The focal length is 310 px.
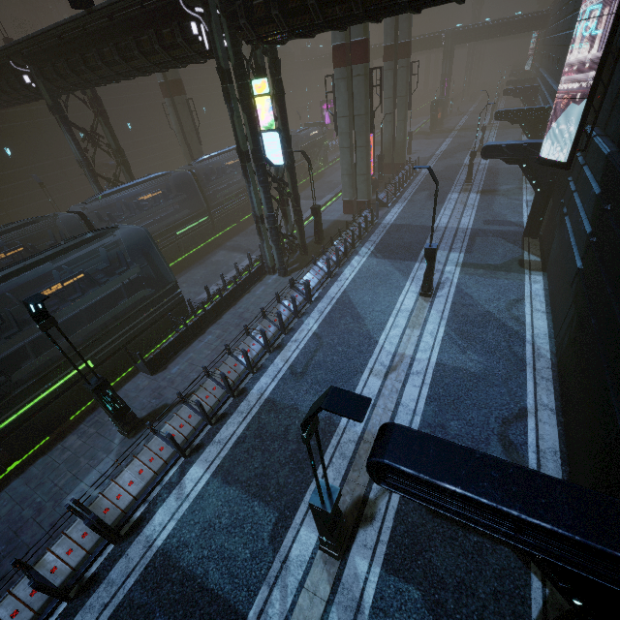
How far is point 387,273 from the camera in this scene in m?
16.5

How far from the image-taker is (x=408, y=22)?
78.9 feet

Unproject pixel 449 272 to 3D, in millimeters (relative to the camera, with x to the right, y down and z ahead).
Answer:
(7108, -1907, 15852)

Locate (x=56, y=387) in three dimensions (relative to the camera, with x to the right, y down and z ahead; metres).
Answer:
(-8.75, 2.66, 10.70)

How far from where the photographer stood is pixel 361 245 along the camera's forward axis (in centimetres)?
1961

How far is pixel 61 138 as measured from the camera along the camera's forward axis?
96.3ft

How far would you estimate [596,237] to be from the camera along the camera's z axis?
866cm

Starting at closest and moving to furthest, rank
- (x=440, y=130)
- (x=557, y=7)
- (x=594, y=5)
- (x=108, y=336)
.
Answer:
(x=108, y=336) < (x=594, y=5) < (x=557, y=7) < (x=440, y=130)

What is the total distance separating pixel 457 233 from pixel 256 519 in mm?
18437

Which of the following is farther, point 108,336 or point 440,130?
point 440,130

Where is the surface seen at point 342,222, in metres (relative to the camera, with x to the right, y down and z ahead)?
(2.42, -6.54, 23.11)

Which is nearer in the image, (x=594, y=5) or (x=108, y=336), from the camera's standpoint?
(x=108, y=336)

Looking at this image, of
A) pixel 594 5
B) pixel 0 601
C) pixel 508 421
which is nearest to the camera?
pixel 0 601

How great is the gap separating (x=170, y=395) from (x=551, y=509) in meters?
11.5

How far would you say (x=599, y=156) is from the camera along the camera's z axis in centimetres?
984

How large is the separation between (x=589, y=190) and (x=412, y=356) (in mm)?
7889

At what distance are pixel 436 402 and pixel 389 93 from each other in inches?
1108

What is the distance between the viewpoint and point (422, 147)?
39.4 metres

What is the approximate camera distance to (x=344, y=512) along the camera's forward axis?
7785 millimetres

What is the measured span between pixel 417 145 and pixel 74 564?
47592 mm

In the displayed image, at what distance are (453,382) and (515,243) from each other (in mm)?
11302

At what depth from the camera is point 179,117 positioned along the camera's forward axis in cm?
2627

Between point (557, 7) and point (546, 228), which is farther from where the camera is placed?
point (557, 7)
